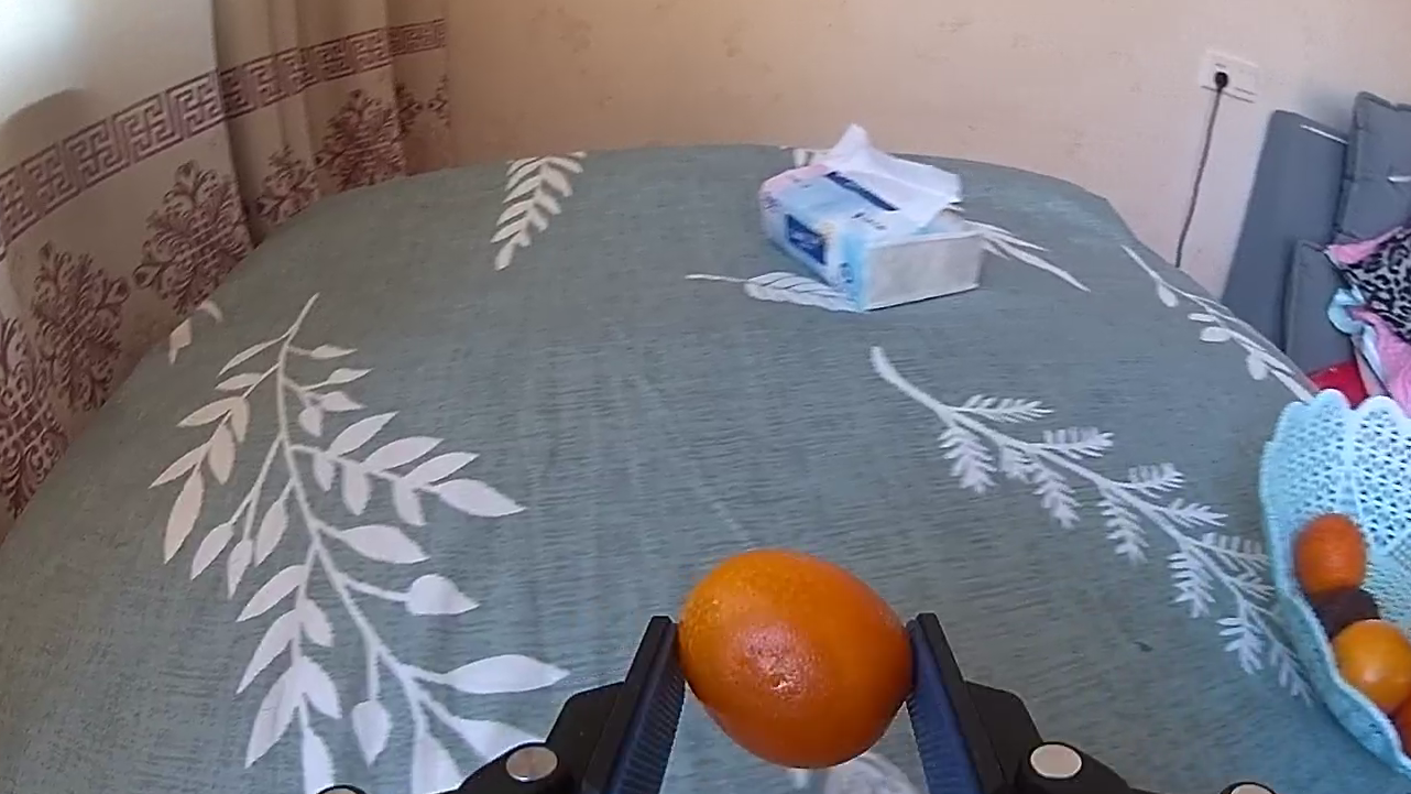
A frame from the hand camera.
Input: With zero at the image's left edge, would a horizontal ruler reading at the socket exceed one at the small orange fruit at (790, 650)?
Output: yes
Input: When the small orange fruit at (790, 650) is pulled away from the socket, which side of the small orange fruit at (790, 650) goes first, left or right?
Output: left
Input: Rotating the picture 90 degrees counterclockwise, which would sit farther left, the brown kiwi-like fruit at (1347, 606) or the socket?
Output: the socket
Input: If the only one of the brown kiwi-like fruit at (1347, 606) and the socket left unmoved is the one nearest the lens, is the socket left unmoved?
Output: no
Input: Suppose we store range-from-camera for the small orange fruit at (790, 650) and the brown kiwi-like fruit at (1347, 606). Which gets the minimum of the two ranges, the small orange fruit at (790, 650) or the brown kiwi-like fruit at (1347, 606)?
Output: the small orange fruit
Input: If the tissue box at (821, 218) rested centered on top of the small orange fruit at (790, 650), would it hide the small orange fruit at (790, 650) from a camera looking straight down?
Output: yes
